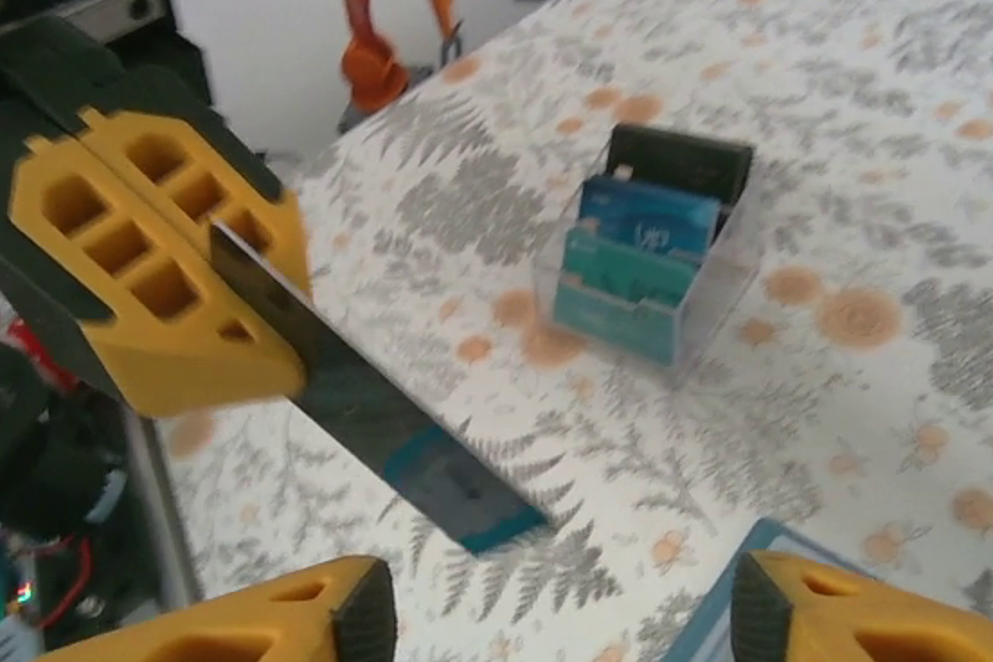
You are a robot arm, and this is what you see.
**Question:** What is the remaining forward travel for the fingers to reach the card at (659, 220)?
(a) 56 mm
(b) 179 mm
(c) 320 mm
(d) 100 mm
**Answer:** c

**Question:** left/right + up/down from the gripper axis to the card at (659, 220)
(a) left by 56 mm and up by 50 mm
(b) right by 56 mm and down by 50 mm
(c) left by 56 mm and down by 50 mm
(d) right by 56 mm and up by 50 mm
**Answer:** b

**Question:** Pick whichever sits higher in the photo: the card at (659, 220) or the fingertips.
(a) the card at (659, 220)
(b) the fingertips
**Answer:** a

